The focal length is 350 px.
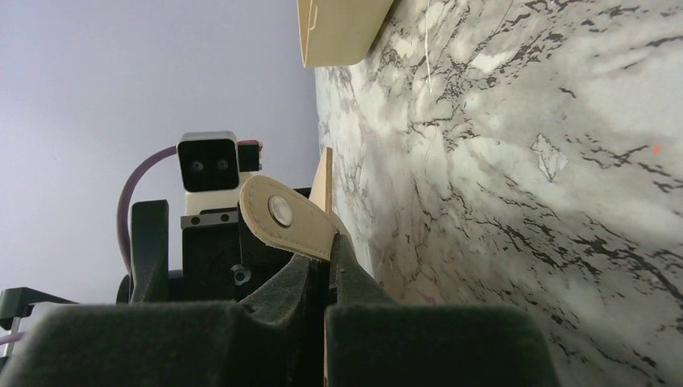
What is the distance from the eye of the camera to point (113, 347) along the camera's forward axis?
0.102ft

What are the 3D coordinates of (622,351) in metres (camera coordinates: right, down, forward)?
(0.054, 0.030, 0.067)

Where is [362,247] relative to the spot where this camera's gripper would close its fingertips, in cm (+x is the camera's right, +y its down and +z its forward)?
(2.3, 3.0, 18.2)

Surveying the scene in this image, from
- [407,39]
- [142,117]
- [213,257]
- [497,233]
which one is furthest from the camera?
[142,117]

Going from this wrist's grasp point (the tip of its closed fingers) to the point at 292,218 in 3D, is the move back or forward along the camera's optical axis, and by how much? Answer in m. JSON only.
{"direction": "back", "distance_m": 0.041}

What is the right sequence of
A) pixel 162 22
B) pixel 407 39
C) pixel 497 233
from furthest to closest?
pixel 162 22
pixel 407 39
pixel 497 233

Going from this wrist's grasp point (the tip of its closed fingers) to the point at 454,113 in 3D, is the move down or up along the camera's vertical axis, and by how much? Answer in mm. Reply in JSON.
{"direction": "up", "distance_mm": 49}

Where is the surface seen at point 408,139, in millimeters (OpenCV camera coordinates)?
(33, -28, 176)

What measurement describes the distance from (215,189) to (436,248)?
183 mm

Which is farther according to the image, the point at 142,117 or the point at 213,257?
the point at 142,117

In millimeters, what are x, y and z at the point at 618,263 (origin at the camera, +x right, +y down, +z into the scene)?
(53, 13, 66)

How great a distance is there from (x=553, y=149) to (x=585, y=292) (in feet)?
0.106

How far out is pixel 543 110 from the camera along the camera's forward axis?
0.270ft

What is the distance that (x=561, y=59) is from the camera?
0.076 m

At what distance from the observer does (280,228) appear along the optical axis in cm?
10.0

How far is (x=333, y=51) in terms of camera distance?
21.1 centimetres

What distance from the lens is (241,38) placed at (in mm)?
656

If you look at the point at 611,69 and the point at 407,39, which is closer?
the point at 611,69

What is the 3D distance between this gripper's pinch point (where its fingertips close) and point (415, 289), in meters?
0.066

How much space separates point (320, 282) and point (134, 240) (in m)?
0.162

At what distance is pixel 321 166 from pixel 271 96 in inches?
22.69

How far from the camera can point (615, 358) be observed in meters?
0.068

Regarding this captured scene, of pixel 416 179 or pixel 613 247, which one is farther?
pixel 416 179

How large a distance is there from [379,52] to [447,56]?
9.4 cm

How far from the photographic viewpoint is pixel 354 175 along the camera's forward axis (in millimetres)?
329

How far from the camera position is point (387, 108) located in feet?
0.681
